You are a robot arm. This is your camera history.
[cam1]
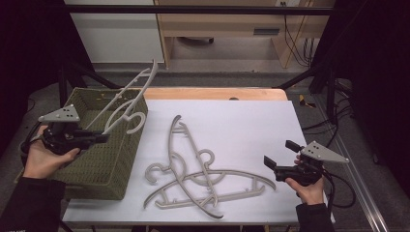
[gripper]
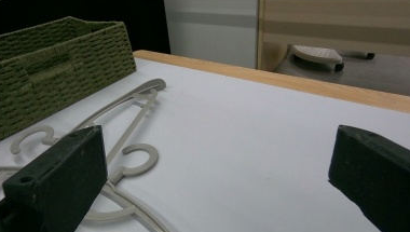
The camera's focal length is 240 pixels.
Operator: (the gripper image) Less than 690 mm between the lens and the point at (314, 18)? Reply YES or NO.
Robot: NO
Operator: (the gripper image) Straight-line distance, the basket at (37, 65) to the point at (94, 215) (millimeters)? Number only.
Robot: 313
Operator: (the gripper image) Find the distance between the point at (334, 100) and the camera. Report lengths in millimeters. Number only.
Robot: 404
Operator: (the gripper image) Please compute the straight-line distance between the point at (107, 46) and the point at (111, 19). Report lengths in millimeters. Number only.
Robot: 989
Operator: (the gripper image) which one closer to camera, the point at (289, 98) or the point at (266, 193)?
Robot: point at (266, 193)
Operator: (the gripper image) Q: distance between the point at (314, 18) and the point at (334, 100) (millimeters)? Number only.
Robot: 1085
